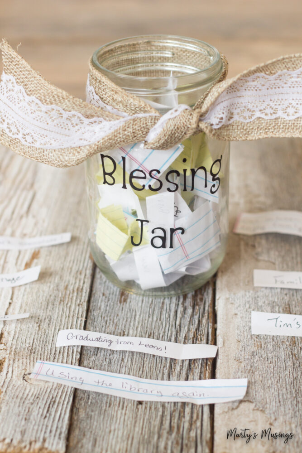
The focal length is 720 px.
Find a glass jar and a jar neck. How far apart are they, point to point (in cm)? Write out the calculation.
Glass jar: at (159, 185), depth: about 44.5 cm
Jar neck: at (160, 68), depth: about 49.1 cm
Difference in the image plane: about 8.3 cm
Depth difference = 49.1 - 44.5 = 4.6 cm
Distance = sqrt(difference in the image plane^2 + depth difference^2) = sqrt(8.3^2 + 4.6^2) = 9.5 cm
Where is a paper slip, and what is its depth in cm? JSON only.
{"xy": [141, 386], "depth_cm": 43.3}
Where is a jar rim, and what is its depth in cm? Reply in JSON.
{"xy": [166, 40], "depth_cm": 48.3}
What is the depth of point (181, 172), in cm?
44.6
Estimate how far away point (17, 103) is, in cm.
44.0
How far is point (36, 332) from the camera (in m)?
0.47
